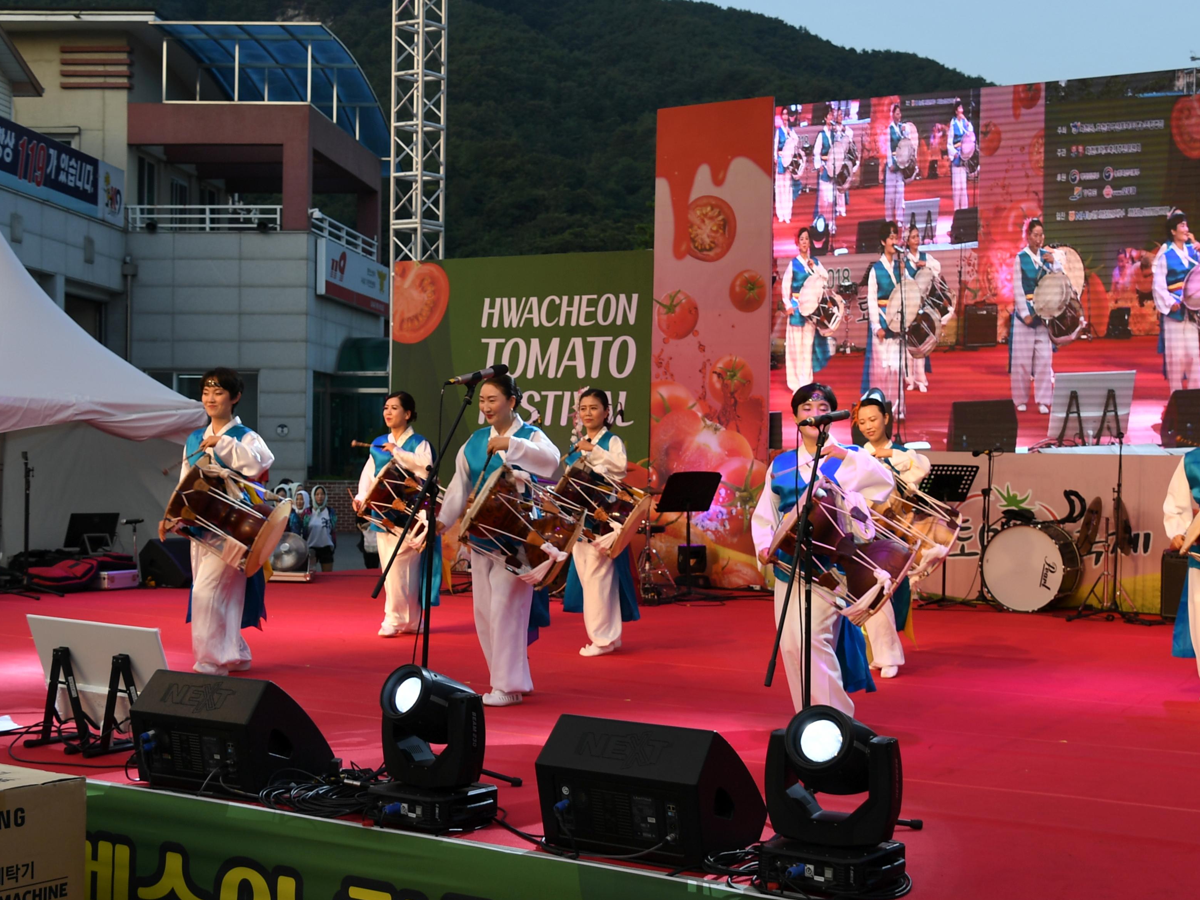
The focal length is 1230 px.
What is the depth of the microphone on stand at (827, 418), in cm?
368.6
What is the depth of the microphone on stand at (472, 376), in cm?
398.4
